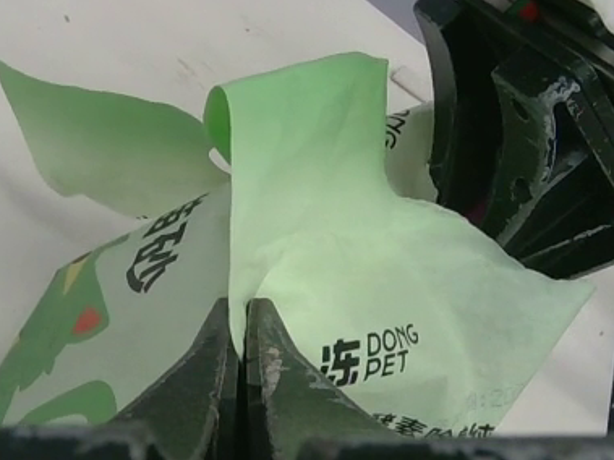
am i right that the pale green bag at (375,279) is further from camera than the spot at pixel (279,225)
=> yes
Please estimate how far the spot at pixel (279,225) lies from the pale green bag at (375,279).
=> 4.1 cm
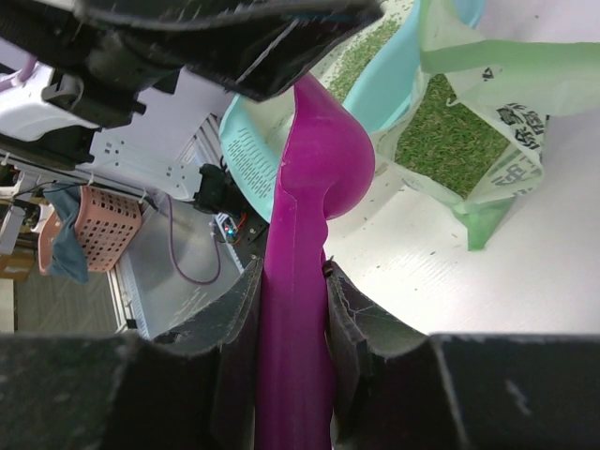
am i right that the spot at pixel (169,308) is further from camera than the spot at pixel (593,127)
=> yes
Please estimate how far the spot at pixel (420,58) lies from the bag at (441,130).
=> 20.6 cm
